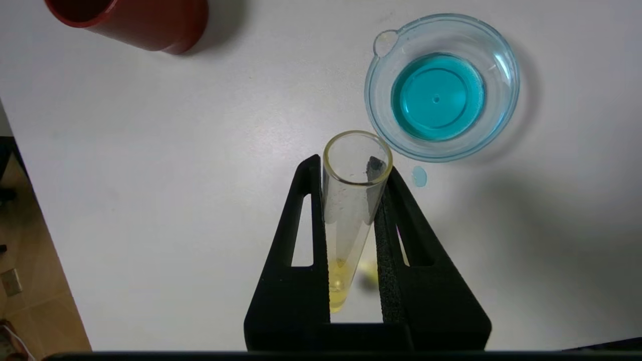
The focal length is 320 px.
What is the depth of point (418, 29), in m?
0.221
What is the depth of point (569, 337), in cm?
22.1
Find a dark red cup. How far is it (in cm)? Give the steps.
Pixel: (154, 25)
Edges: (73, 27), (204, 27)
Size in the image = 204 - 73 = 131 px
Real size ≈ 9.8 cm
Depth = focal length × real size / size in the image = 320 × 9.8 / 131 = 23.9 cm
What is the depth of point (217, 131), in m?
0.295
